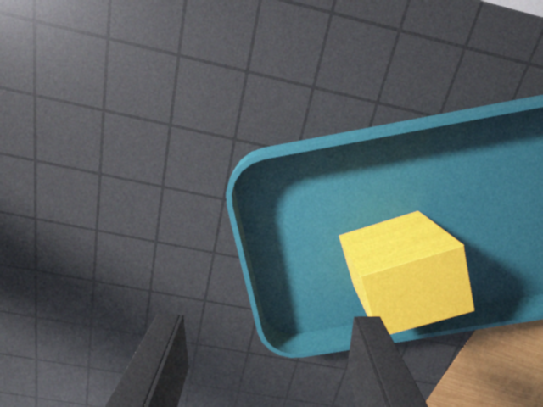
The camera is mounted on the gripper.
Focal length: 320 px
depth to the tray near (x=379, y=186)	239 millimetres
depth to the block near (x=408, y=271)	193 millimetres
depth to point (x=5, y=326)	277 millimetres
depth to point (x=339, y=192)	240 millimetres
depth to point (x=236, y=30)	208 millimetres
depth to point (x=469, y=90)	222 millimetres
